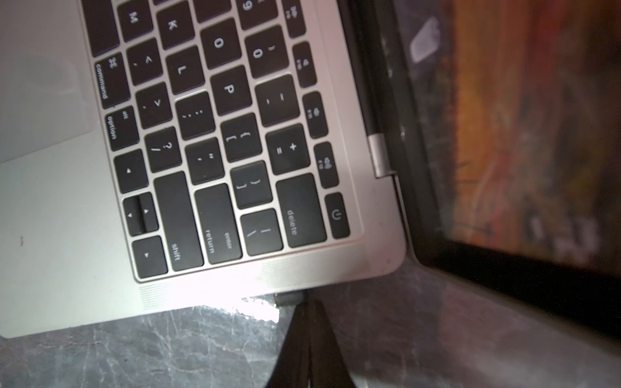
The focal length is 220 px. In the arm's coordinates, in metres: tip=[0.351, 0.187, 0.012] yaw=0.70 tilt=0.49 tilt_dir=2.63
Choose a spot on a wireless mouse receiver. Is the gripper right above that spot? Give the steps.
Wireless mouse receiver: at (288, 299)
Where the gripper would land: (309, 311)
Gap right in the picture: about -0.009 m
Gap up in the picture: about 0.005 m
Picture right, in the arm's axes = (cos(yaw), sin(yaw)) = (cos(0.70), sin(0.70)) = (0.765, 0.644)
Picture up, in the arm's axes = (-sin(yaw), cos(yaw)) = (-0.644, 0.765)
Move = gap right * picture right + gap up * picture up = -0.009 * (0.765, 0.644) + 0.005 * (-0.644, 0.765) = (-0.010, -0.002) m
Target = tip + move = (0.351, 0.187) + (-0.010, -0.002) = (0.341, 0.185) m
Length of the move = sqrt((-0.010)^2 + (-0.002)^2) = 0.010 m
Lined up (within 0.02 m)? 0.010 < 0.02, so yes
